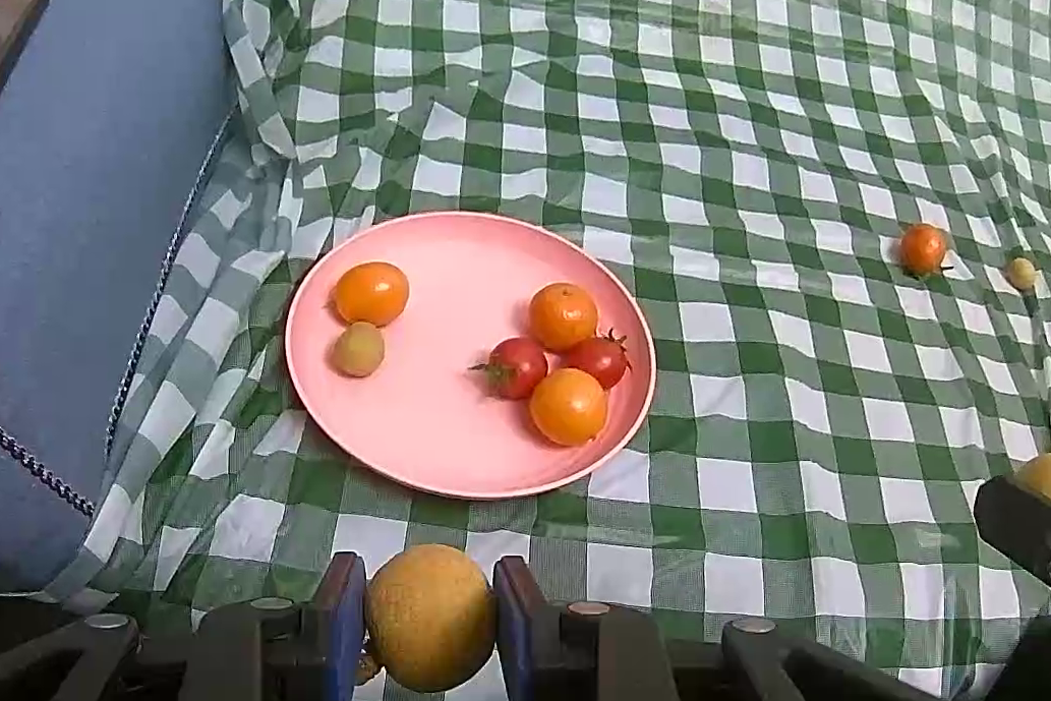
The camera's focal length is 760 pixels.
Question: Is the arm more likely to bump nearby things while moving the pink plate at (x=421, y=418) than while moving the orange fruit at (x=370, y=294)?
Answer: Yes

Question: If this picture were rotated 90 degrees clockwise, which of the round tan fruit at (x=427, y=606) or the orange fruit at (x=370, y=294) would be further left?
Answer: The round tan fruit

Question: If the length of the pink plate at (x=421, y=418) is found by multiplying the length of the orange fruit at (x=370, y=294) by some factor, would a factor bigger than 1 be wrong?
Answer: No

